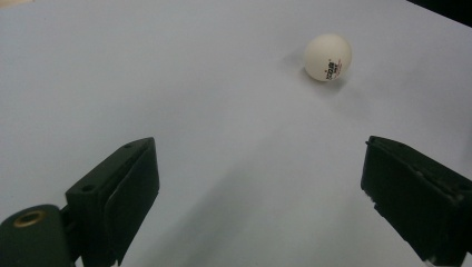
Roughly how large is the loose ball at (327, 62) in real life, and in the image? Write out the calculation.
True span ≈ 3.9 cm
Edges: (327, 33), (327, 81)
Apparent span = 81 - 33 = 48 px
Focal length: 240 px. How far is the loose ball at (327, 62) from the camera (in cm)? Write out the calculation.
Distance from the camera = focal length × true span / apparent span = 240 × 3.9 / 48 = 19.5 cm
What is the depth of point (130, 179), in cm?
7.2
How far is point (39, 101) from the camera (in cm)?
17.4
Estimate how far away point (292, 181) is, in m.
0.160
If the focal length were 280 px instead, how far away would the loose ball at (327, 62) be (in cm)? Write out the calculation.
Distance from the camera = focal length × true span / apparent span = 280 × 3.9 / 48 = 22.8 cm
